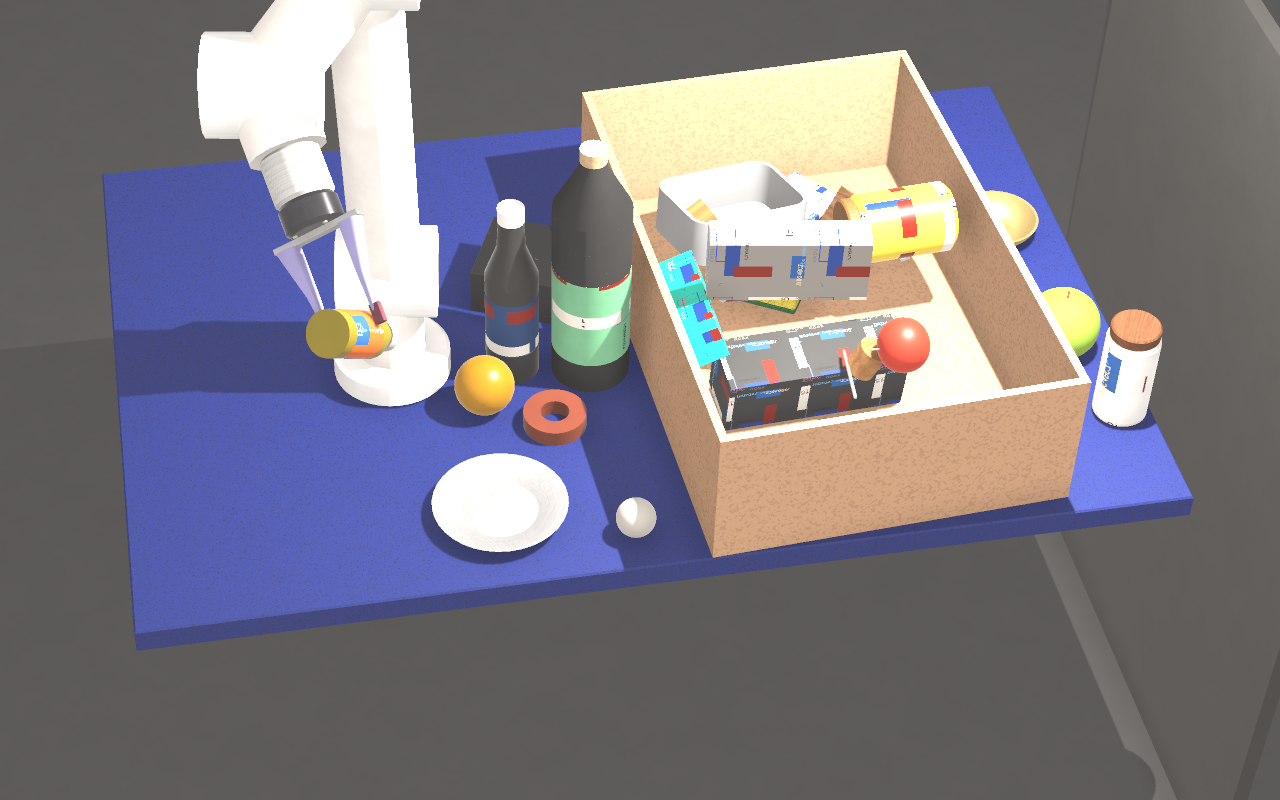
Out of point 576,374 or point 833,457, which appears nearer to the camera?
point 833,457

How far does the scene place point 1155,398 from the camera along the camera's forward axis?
3.236m

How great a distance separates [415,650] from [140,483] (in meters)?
0.848

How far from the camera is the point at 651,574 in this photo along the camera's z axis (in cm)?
264.6

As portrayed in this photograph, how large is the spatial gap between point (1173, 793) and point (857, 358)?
959mm

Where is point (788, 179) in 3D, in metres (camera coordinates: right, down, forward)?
(0.175, -0.260, 2.972)

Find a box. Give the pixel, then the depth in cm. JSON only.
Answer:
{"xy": [788, 259], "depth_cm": 271.8}

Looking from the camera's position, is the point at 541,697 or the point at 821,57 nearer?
the point at 541,697

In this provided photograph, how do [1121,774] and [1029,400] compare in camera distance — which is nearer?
[1029,400]

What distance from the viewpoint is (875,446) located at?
2594 millimetres

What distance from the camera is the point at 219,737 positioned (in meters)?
3.362

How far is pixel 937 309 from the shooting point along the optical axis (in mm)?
2940

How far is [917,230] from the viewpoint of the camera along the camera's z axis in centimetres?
282.6

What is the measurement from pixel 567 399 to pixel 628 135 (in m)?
0.384

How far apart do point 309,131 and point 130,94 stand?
214.6cm

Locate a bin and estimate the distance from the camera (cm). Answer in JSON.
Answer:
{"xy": [725, 200], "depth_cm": 301.0}

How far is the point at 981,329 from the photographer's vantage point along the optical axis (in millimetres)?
2889

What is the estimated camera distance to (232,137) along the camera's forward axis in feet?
7.770

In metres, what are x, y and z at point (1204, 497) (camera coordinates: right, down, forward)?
(0.698, 0.121, 3.110)
